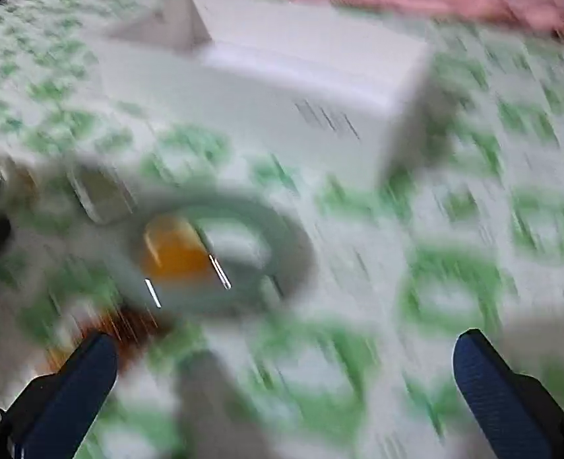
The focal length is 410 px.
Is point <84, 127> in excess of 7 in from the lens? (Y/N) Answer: Y.
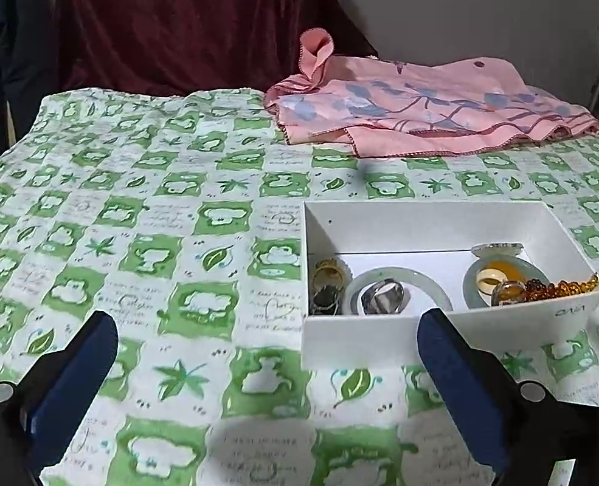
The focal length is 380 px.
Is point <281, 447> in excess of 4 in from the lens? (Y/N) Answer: Y.
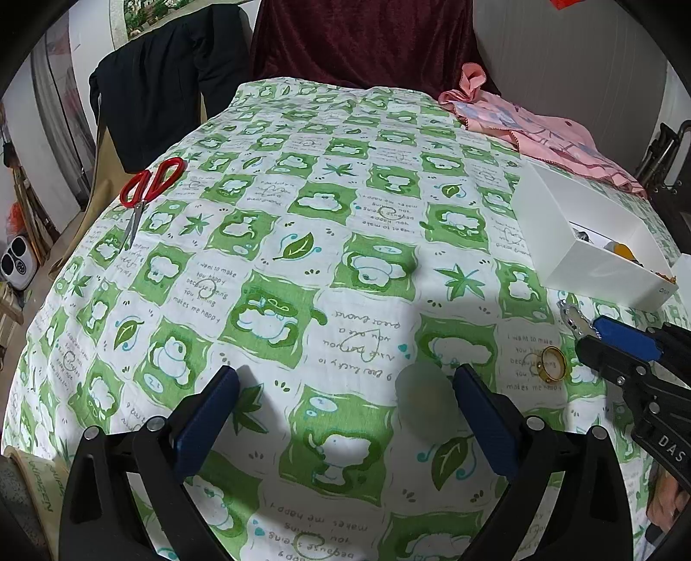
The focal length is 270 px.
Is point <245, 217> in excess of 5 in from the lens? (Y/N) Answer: Y.
